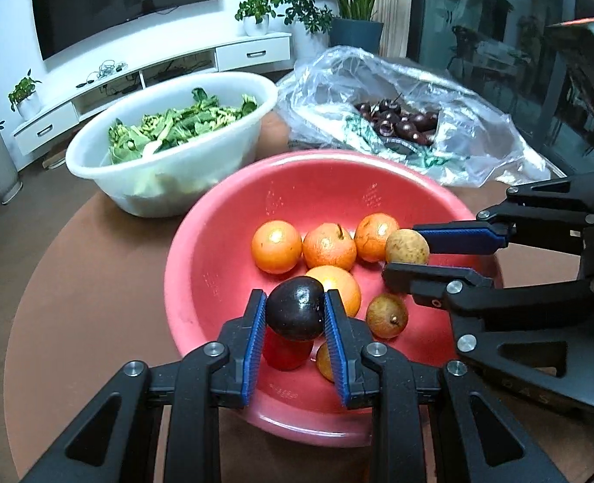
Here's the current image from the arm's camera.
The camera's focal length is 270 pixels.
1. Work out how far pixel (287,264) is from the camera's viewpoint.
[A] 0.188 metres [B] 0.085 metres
A
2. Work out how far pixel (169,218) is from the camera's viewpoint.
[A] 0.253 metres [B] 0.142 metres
A
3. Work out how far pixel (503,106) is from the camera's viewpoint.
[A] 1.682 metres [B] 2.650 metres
A
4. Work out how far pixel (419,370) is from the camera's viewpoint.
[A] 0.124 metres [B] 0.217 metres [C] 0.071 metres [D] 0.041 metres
C
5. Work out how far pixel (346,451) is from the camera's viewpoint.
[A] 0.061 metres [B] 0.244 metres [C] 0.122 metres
C
